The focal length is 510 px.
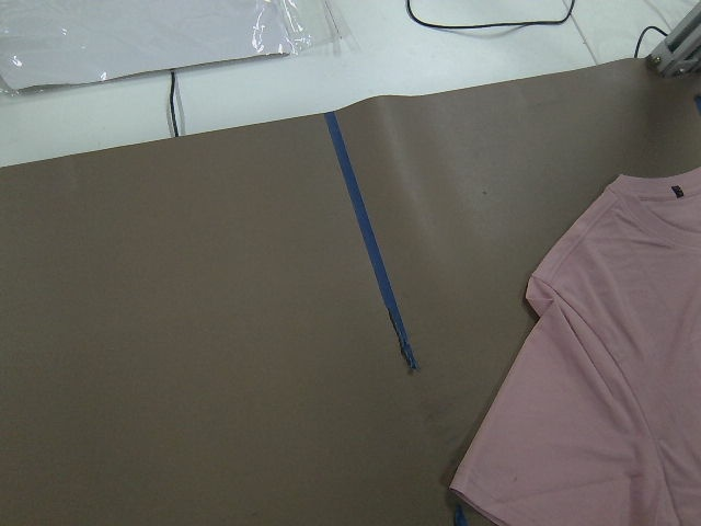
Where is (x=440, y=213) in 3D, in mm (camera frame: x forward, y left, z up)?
(465, -82, 48)

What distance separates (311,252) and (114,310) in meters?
0.163

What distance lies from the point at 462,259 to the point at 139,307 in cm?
27.4

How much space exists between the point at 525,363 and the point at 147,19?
57.6cm

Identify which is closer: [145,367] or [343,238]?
[145,367]

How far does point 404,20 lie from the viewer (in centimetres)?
66.7

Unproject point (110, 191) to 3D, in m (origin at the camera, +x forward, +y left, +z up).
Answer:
(0.434, 0.205, 0.064)

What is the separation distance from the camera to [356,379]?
0.405 m

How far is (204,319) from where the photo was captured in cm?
40.7

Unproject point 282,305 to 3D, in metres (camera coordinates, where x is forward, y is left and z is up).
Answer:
(0.419, 0.057, -0.032)

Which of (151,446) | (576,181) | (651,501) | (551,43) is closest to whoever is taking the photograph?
(151,446)

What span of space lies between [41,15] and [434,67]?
0.475 m

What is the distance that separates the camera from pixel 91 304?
1.315ft

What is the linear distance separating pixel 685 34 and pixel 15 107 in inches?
27.83

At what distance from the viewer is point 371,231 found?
0.450 meters

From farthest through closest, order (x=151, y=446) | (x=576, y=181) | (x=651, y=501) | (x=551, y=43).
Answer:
1. (x=551, y=43)
2. (x=576, y=181)
3. (x=651, y=501)
4. (x=151, y=446)

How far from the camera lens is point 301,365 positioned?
0.404m

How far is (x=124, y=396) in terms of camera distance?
1.250 feet

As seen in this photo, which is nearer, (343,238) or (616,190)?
(343,238)

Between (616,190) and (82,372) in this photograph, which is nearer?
(82,372)

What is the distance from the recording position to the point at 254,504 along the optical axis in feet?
1.203

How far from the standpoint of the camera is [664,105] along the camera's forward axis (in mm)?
540

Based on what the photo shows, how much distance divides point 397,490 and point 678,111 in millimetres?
484
